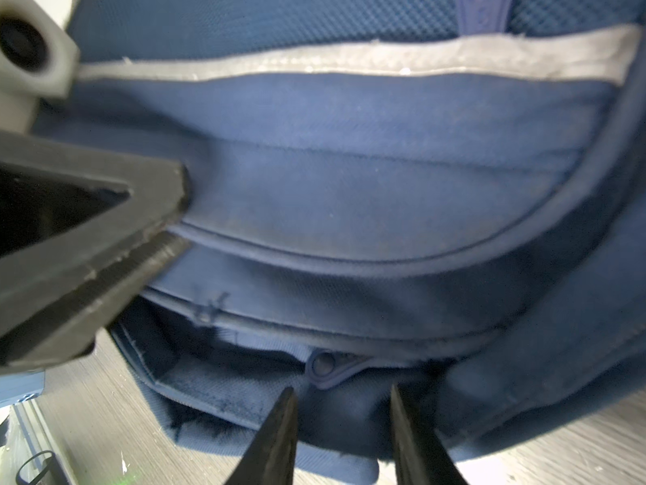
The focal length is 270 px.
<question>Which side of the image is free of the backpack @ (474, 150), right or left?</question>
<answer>left</answer>
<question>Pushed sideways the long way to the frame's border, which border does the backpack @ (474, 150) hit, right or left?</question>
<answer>left</answer>
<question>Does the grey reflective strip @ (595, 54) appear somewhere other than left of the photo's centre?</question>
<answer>yes</answer>
